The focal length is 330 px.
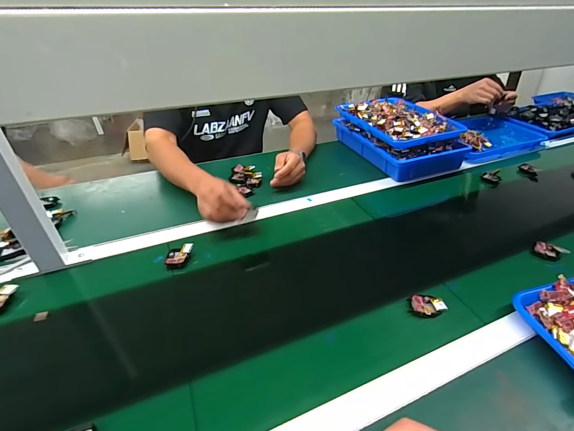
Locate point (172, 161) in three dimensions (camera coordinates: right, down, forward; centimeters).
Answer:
(-25.7, -12.5, 78.0)

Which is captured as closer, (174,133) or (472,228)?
(174,133)

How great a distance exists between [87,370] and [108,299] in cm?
15.5

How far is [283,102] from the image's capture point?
1.076 metres

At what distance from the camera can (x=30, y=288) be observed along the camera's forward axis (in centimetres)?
58.7

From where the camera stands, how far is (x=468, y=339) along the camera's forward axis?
1.698 ft

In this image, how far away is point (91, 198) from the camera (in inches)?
31.62

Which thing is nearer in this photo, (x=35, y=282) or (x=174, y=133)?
(x=35, y=282)

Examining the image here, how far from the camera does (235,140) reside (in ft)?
3.535

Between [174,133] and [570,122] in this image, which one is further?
[570,122]

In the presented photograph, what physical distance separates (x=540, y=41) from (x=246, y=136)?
0.814 meters

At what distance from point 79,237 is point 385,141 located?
0.744m

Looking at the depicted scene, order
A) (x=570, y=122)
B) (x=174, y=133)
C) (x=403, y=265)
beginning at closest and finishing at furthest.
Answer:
1. (x=174, y=133)
2. (x=570, y=122)
3. (x=403, y=265)

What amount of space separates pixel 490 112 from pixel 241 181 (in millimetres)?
875

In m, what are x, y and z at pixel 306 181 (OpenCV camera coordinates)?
(0.055, -0.090, 0.850)

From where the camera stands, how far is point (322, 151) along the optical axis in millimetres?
1000

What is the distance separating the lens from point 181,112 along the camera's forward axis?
0.928 meters

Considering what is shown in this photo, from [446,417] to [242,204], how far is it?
0.491 metres

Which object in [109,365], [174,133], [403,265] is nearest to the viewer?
[109,365]

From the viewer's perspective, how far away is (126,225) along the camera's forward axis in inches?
31.99

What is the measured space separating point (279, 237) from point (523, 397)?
18.28 inches

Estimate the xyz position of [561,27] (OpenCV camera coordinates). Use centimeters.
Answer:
(36.2, -24.8, 39.6)

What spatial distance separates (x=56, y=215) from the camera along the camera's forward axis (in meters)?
0.749
